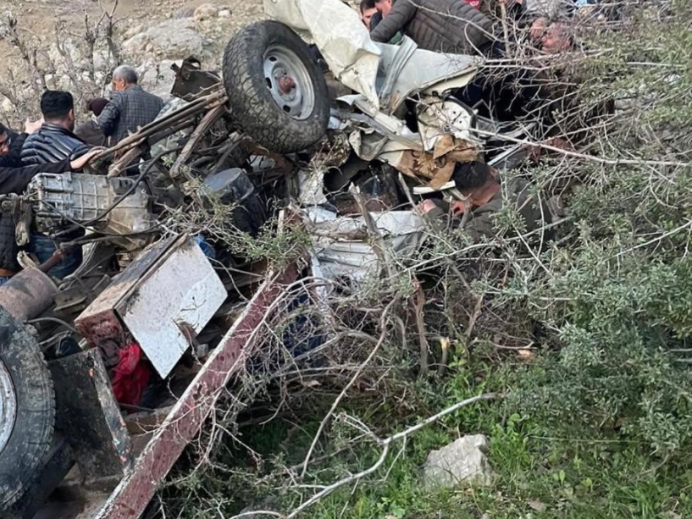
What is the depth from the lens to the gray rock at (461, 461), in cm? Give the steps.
Opposite edges: (423, 470), (491, 470)
Real size parallel to the image plane ≈ 29.4 cm
Apparent size = 491 - 423 = 68 px
Focal length ≈ 800 px
Depth = focal length × real size / apparent size = 800 × 29.4 / 68 = 345.9 cm
